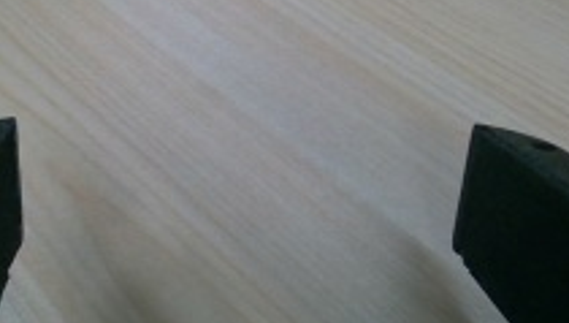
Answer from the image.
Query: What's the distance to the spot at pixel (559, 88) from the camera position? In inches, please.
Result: roughly 5.5 inches
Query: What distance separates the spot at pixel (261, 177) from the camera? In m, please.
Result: roughly 0.127 metres
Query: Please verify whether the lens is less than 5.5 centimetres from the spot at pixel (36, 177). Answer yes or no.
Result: no
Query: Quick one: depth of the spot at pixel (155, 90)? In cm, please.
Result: roughly 13.6 centimetres
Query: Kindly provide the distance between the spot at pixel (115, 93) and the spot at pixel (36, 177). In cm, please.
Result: roughly 2.7 centimetres
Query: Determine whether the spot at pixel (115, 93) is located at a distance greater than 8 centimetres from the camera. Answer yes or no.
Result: yes
